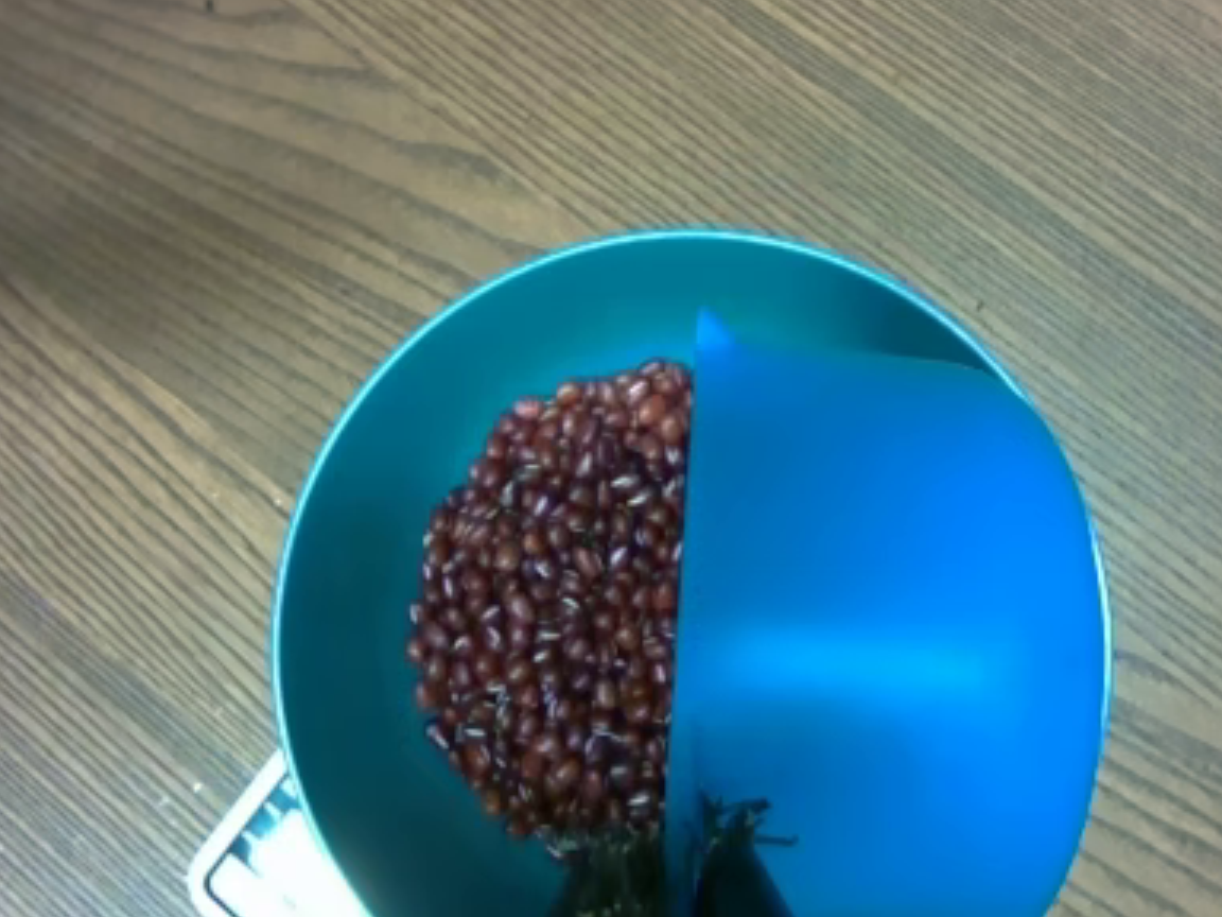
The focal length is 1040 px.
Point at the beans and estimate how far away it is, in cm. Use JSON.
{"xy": [552, 619], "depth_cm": 24.8}
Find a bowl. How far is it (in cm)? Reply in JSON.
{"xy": [358, 619], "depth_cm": 23.0}
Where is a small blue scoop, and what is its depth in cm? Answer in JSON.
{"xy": [895, 686], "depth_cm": 10.1}
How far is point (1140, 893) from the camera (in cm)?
29.6
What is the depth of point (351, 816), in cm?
21.1
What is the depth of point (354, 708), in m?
0.225
